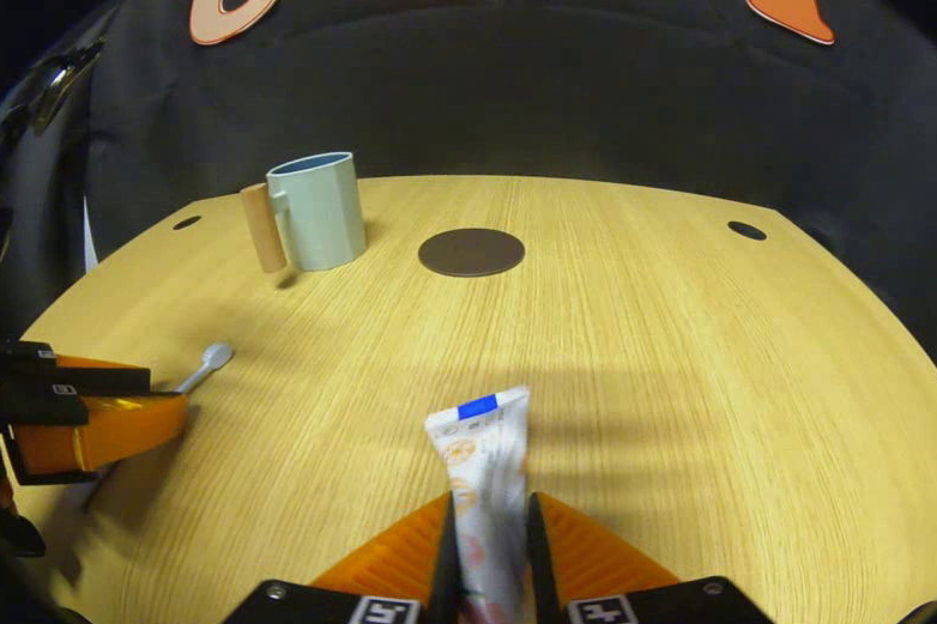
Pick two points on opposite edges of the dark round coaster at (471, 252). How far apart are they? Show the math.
Real size ≈ 9.0 cm
Edges: (418, 252), (524, 252)
Size in the image = 524 - 418 = 106 px
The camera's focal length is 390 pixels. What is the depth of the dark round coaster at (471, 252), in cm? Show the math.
Depth = focal length × real size / size in the image = 390 × 9.0 / 106 = 33.1 cm
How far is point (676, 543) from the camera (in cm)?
12.7
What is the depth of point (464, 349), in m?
0.225
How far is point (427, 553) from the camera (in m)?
0.097
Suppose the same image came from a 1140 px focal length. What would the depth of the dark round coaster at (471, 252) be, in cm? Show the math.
Depth = focal length × real size / size in the image = 1140 × 9.0 / 106 = 96.8 cm
